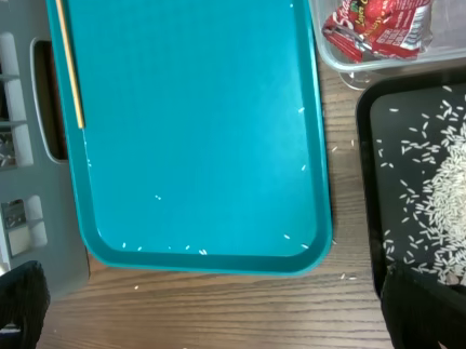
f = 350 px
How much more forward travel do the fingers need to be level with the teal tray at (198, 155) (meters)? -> 0.267 meters.
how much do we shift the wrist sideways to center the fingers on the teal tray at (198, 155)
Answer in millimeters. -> My estimate is 18 millimeters left.
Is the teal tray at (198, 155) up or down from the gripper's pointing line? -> Move down.
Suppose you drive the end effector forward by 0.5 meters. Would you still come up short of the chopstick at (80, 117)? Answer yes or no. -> No
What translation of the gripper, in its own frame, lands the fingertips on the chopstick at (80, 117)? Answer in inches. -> The gripper should go 6.5 inches left, 2.6 inches down and 13.2 inches forward.
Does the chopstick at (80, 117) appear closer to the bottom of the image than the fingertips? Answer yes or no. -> No.
